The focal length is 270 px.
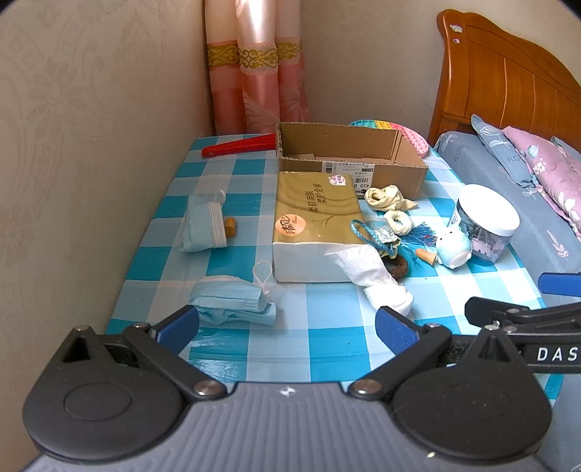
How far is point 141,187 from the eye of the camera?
0.334 m

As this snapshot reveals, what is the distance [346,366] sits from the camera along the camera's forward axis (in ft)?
0.717

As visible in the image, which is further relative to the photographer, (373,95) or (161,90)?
(373,95)

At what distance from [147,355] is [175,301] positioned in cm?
21.2

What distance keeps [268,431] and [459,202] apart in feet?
1.188

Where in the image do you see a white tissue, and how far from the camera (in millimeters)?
(377, 279), 243 millimeters

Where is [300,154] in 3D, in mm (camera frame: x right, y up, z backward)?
(23, 162, -469)

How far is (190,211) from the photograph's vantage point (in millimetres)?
315

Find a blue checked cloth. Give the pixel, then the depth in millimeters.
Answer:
(327, 308), 264 millimeters

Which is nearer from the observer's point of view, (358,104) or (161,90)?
(161,90)

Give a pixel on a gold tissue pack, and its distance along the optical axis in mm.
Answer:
(316, 225), 260 mm

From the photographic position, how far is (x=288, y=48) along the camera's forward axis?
0.555 metres

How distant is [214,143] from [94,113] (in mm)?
342

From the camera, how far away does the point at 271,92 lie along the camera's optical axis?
0.560 meters

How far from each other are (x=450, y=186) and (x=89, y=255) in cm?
57.0

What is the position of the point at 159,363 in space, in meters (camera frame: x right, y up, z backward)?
(-0.038, -0.035, -0.068)

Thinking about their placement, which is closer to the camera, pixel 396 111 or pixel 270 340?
pixel 270 340

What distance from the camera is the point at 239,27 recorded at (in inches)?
18.01

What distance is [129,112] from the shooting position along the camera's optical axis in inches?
10.79

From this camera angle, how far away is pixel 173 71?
0.389 m
